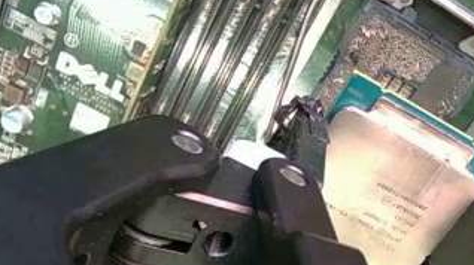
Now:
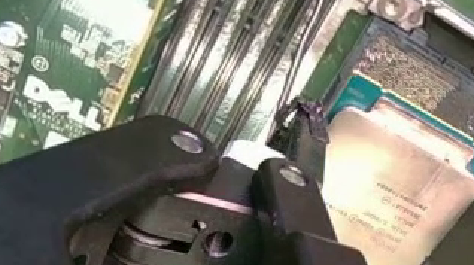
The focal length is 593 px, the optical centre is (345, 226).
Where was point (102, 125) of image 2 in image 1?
[124, 98]
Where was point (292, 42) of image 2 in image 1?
[297, 20]
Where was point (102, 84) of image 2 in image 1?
[126, 59]
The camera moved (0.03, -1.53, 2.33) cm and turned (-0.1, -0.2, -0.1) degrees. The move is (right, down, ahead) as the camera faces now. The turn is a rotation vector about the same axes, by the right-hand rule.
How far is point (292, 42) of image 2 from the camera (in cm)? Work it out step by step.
In image 1: (297, 20)
Lens distortion: small
With the camera's turn undone = (297, 20) rotated by (0.1, 0.2, 0.1) degrees = (299, 19)
Shift in y = 19 - 42 = -23 px
Pixels from centre = 19 - 226 = -207 px
Depth = (focal length × move down - pixels from centre × move ahead) / shift = (593 × (-1.53) - (-207) × 2.33) / (-23) = (-907.29 - (-482.31)) / (-23) = -424.98 / (-23) = 18.5 cm
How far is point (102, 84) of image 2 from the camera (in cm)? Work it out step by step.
In image 1: (126, 59)
Lens distortion: small
With the camera's turn undone = (126, 59) rotated by (0.1, 0.2, 0.1) degrees = (129, 58)
Shift in x = 129 - 102 = 27 px
Pixels from centre = 129 - 345 = -216 px
Depth = (focal length × move right - pixels from centre × move ahead) / shift = (593 × 0.03 - (-216) × 2.33) / 27 = (17.79 - (-503.28)) / 27 = 521.07 / 27 = 19.3 cm
